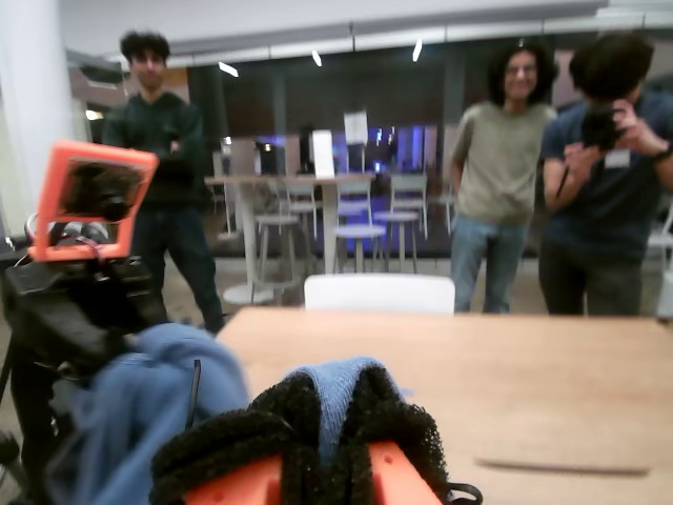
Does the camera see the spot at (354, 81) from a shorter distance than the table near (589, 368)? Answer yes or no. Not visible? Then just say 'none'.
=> no
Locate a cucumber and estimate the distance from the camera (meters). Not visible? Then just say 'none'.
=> none
